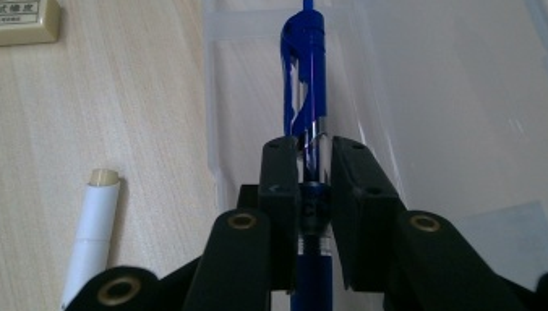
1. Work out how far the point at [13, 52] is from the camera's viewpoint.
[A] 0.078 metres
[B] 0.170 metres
[B]
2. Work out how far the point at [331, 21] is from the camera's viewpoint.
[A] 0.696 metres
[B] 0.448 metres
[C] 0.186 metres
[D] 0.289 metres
[C]
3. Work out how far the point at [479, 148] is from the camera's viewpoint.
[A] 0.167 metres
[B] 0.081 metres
[A]
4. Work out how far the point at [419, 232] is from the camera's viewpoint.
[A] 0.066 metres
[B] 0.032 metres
[A]
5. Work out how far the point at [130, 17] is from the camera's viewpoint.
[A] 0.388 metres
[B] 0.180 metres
[B]
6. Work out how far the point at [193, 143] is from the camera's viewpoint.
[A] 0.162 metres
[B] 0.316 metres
[A]
